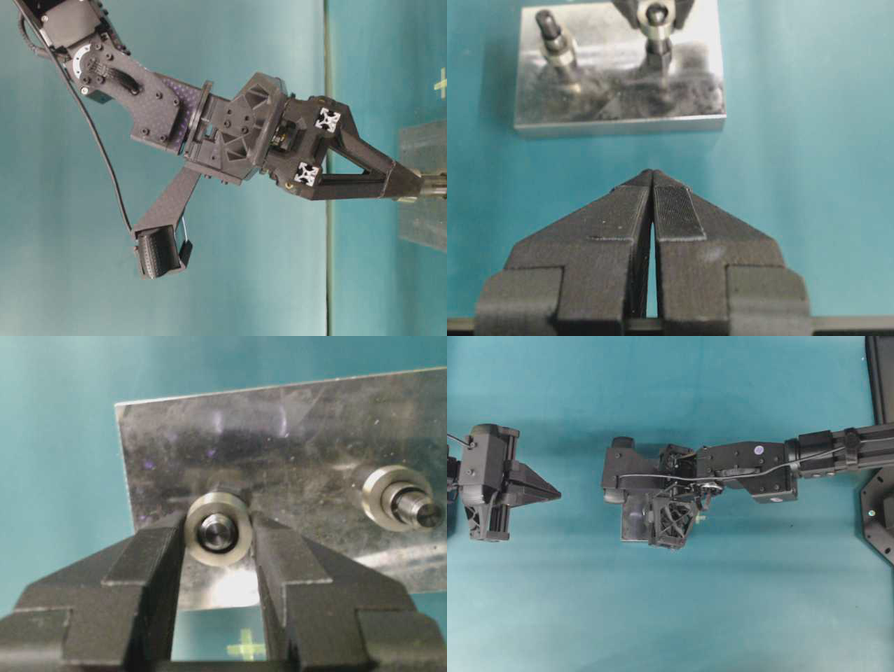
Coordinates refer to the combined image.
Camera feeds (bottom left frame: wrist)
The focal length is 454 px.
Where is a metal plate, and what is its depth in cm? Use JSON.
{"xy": [279, 440], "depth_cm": 20.0}
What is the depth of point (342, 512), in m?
0.205
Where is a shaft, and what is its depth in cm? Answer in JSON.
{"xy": [216, 532], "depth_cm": 15.3}
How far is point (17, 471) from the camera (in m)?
0.235
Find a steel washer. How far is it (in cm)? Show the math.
Pixel: (218, 549)
Opposite edges: (219, 492), (219, 566)
Size in the image = 566 - 492 = 74 px
Physical size: about 2.6 cm
Distance from the camera = focal length * physical size / size in the image = 454 * 2.6 / 74 = 16.0 cm
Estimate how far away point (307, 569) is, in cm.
9.8
